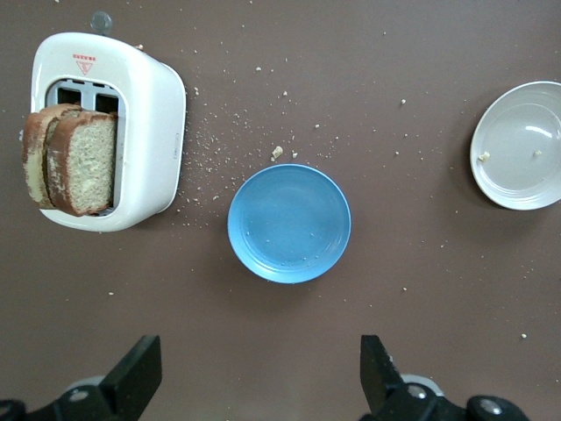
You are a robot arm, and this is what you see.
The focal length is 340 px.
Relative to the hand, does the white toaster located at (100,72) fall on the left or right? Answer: For the white toaster located at (100,72), it's left.
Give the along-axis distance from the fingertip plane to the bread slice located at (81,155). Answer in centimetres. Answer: 18.3 centimetres from the fingertips.
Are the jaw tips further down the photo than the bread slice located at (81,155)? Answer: Yes.
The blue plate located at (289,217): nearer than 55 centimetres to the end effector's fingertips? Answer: yes
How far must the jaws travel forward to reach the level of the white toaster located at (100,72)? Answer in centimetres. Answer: Around 21.8 centimetres forward.
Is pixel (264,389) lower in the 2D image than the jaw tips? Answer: Yes.
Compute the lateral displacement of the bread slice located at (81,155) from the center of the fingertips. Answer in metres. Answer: Close to 0.193 metres left.
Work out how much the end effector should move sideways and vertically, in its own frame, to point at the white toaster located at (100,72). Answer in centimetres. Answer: Go 18.8 centimetres left and 19.7 centimetres up.
